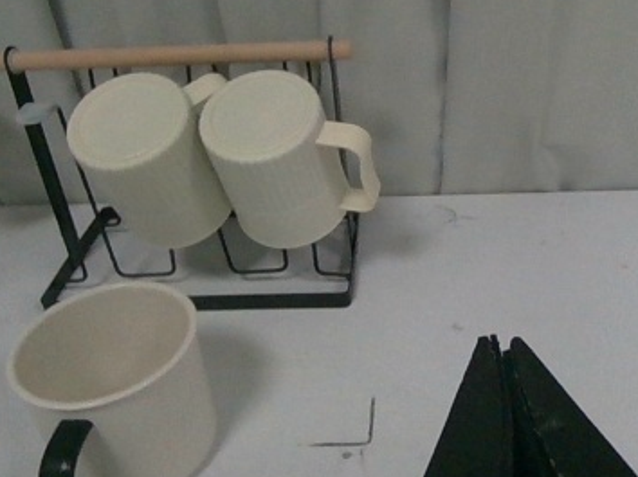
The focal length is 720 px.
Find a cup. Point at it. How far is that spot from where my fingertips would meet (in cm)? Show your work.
Where the fingertips would meet: pixel (469, 351), depth: about 10.0 cm
Cup: pixel (146, 438), depth: about 35.6 cm
Ahead = object depth - fingertip depth = 35.6 - 10.0 = 25.6 cm
Right of the fingertips: about -14.1 cm
Down from the fingertips: about 10.1 cm
Straight-line distance = sqrt(ahead^2 + right^2 + down^2) = sqrt(25.6^2 + (-14.1)^2 + 10.1^2) = 30.9 cm
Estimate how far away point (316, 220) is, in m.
0.478
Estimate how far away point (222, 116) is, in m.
0.433
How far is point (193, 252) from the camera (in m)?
0.561
